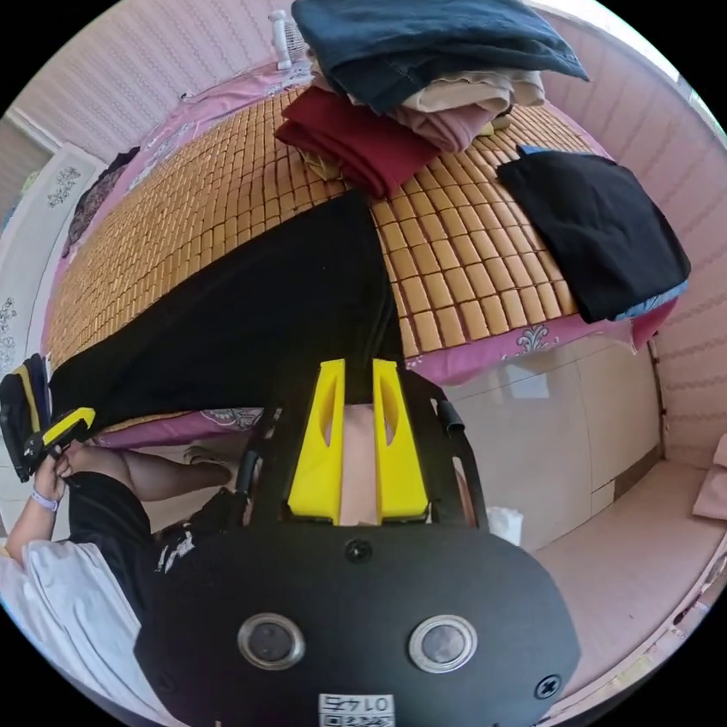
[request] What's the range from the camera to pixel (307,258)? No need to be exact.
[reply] It's roughly 12 in from the lens.
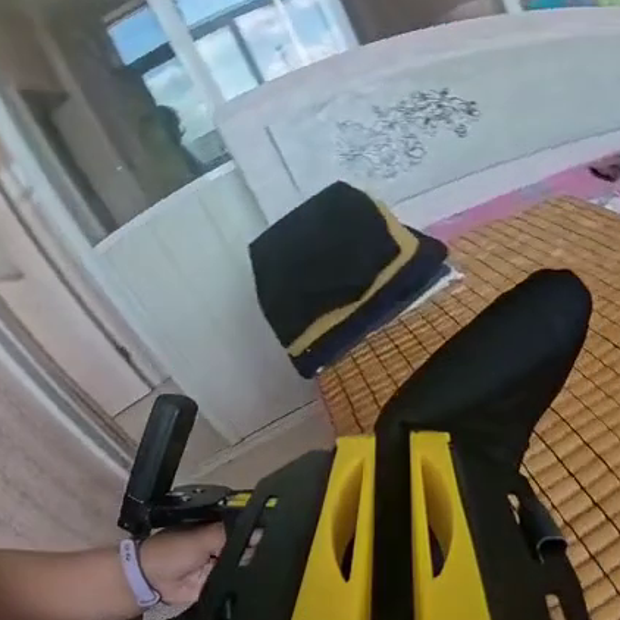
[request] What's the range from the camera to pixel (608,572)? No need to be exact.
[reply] It's roughly 12 in from the lens.
